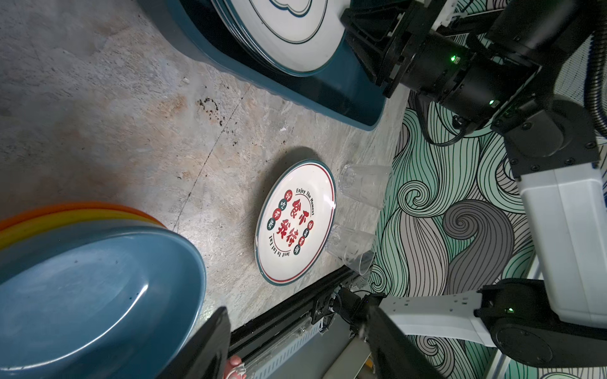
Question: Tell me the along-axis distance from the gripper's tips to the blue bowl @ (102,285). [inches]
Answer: about 1.4 inches

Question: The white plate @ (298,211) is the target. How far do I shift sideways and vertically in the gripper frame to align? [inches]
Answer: right: 0.1 inches; down: 3.8 inches

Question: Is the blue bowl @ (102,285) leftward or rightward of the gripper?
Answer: left

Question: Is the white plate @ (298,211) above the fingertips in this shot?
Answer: yes

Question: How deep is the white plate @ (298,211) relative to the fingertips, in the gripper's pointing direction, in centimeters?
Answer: about 24.9 centimeters

